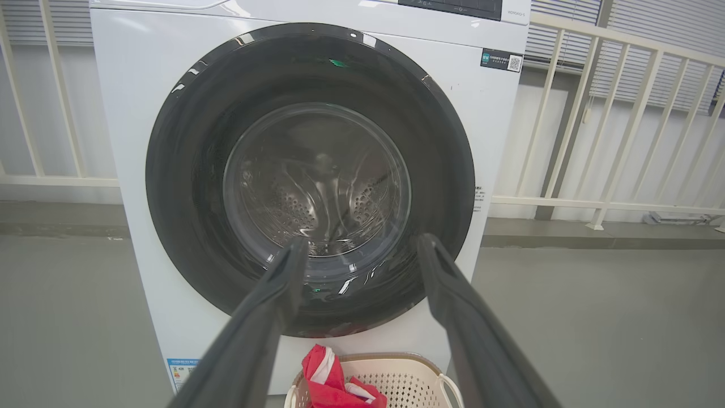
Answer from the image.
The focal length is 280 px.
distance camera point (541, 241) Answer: 1.491 metres.
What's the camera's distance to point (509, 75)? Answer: 0.417 metres.
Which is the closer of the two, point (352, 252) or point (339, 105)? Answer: Point (339, 105).
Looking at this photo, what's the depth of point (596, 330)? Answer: 0.897 metres.
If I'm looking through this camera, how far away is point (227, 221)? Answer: 0.452 metres.
